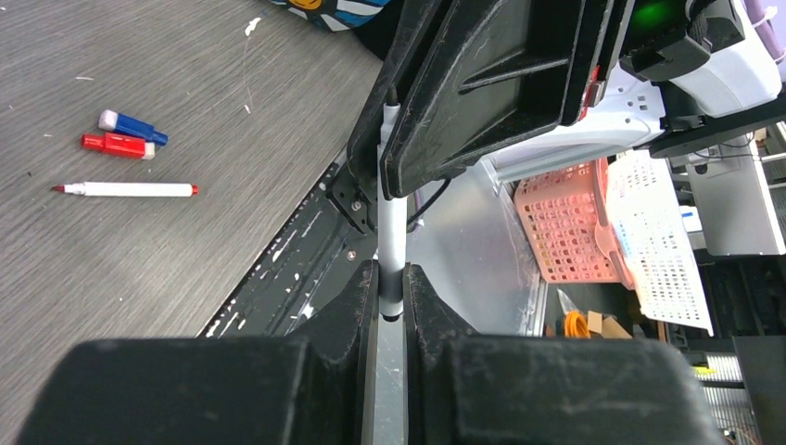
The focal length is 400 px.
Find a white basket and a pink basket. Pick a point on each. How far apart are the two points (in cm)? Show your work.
White basket: pixel (642, 206), depth ≈ 69.3 cm
Pink basket: pixel (561, 197), depth ≈ 76.1 cm
Gap across the image ≈ 11.7 cm
Depth gap = 76.1 - 69.3 = 6.8 cm
Total distance = sqrt(gap across the image^2 + depth gap^2) = sqrt(11.7^2 + 6.8^2) = 13.5 cm
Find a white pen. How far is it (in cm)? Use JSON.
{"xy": [88, 189], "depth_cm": 25.2}
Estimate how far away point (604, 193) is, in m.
0.747
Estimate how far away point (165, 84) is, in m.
0.310
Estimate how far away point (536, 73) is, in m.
0.143
